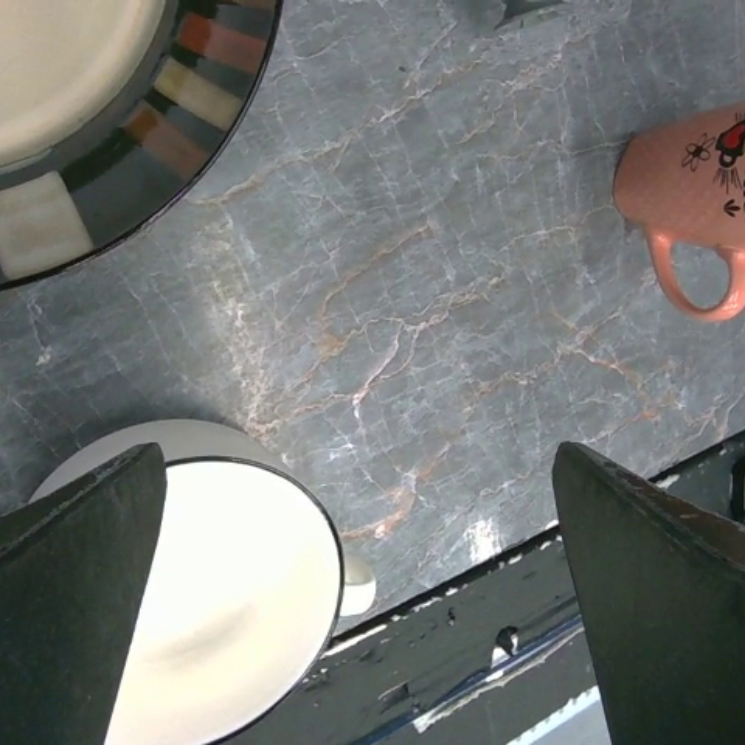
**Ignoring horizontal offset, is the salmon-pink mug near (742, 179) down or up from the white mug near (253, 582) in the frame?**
up

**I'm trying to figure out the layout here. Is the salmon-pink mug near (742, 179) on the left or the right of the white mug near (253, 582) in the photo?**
right

